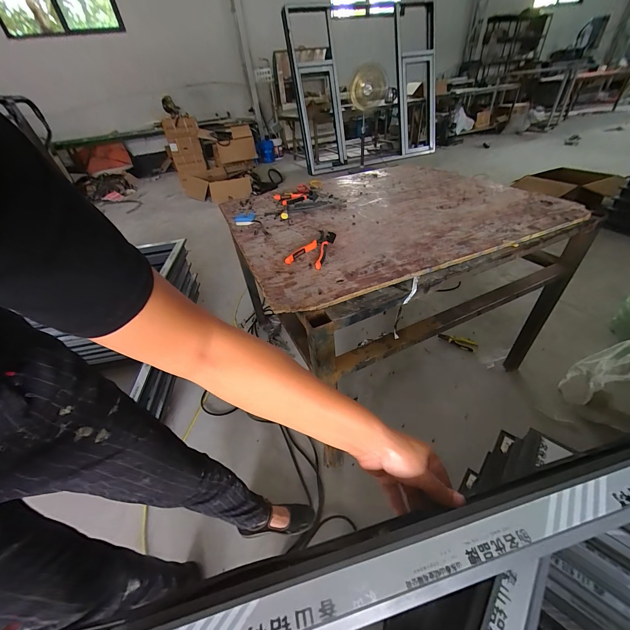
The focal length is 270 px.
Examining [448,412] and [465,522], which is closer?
[465,522]

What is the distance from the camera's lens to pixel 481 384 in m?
1.229

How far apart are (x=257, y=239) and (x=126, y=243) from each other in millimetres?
677

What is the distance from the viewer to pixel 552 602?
0.491 meters

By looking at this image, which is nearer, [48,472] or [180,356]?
[180,356]

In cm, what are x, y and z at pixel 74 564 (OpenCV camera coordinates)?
(-42.0, 43.7, 47.7)

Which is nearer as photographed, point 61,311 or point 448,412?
point 61,311

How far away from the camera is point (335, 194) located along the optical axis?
1.163 metres

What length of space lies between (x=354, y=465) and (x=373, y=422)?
0.834 metres

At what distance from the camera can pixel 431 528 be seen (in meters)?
0.251

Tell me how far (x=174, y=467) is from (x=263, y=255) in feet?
1.803

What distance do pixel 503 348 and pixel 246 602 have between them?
4.898 feet

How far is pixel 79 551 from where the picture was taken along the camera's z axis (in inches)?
19.23

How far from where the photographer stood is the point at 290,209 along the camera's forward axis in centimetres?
106.1

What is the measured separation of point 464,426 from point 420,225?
893 millimetres

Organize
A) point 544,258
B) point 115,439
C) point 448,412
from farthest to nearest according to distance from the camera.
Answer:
point 448,412 > point 544,258 > point 115,439

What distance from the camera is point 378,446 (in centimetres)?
30.5

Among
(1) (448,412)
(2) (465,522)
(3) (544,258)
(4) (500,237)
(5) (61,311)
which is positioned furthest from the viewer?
(1) (448,412)

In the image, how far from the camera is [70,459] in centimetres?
41.0

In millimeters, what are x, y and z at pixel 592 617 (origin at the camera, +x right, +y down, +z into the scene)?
(457, 497, 448)

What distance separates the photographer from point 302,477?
3.365 ft

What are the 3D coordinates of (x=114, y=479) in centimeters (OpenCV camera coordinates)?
(-34.8, 28.6, 47.3)

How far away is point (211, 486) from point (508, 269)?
189.6 centimetres
